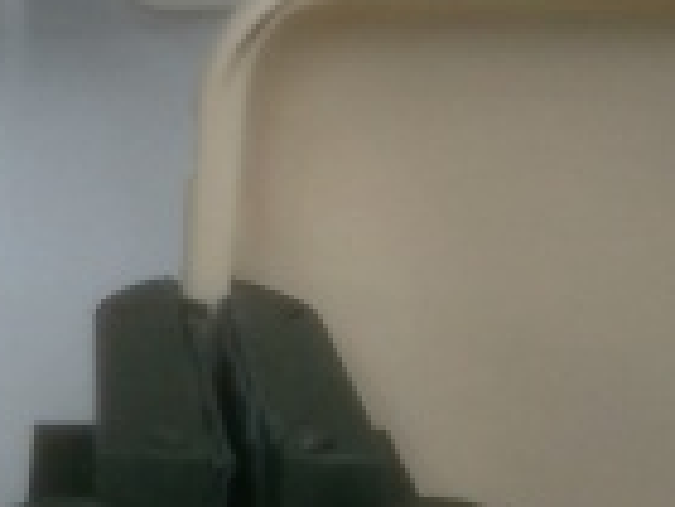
Q1. What's the distance from my viewpoint to the point at (634, 277)?
A1. The range from the camera to the point at (634, 277) is 15.1 centimeters.

Q2. The point at (7, 185) or the point at (619, 388): which one is farther away from the camera?
A2. Of the point at (7, 185) and the point at (619, 388), the one sitting further away is the point at (7, 185).

Q3. Estimate, in the real 3D scene, the distance from the point at (619, 388) to the point at (277, 403).
A3. The point at (619, 388) and the point at (277, 403) sit about 7.9 centimeters from each other.

Q4. Depth comparison between the point at (277, 403) and the point at (450, 171): which is farther?
A4. Out of the point at (277, 403) and the point at (450, 171), the one further from the camera is the point at (450, 171).

Q5. what is distance of the point at (151, 490) to the camera
A5. In camera coordinates, the point at (151, 490) has a depth of 7.7 centimeters.

